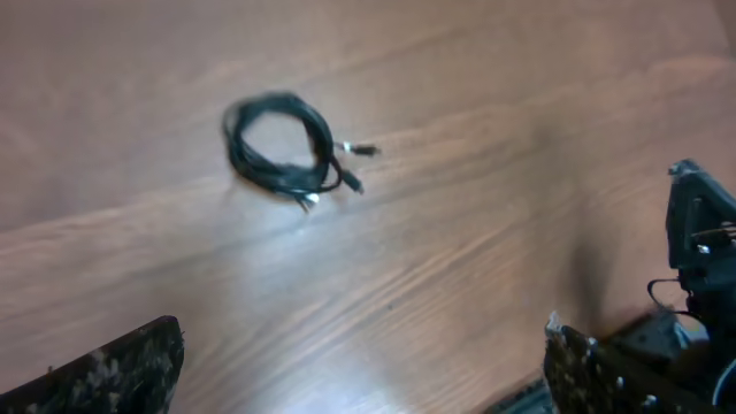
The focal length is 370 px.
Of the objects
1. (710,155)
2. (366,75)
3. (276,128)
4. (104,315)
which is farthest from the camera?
(710,155)

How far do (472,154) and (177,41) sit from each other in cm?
37.1

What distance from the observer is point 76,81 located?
13.99 inches

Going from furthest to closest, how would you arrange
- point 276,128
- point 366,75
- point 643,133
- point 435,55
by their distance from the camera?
1. point 643,133
2. point 435,55
3. point 366,75
4. point 276,128

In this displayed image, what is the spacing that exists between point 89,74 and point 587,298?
0.672 metres

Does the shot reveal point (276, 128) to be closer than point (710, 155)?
Yes

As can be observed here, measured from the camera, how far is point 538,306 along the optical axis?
1.680 ft

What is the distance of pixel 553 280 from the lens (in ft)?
1.723

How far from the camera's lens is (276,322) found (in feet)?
1.299

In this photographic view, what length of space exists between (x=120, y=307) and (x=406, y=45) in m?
0.437

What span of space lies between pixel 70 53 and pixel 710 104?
3.229ft

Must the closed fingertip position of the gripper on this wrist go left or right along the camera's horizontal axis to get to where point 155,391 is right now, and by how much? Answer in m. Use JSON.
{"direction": "left", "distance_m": 0.048}

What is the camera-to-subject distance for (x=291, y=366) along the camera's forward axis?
1.302 feet

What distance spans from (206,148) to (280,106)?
90 mm

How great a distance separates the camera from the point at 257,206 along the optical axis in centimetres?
40.0

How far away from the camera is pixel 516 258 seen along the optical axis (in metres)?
0.508

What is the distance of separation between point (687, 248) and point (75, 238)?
553 mm

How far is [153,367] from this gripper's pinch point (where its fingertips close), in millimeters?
49

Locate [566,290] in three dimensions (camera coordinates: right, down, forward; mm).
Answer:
(281, 117, 531)

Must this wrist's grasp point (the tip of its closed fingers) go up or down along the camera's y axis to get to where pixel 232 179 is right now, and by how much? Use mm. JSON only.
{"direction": "up", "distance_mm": 64}

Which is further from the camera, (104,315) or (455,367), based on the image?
(455,367)

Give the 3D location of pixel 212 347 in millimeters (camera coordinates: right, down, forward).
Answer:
(-158, 140, 373)

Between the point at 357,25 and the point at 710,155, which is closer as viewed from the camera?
the point at 357,25

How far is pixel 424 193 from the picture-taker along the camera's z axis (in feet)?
1.542

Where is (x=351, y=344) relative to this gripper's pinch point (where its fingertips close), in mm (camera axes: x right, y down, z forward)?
(-20, 119, 325)

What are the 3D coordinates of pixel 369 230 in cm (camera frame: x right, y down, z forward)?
(0.0, 2.6, 44.1)

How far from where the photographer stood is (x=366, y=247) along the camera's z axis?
0.437m
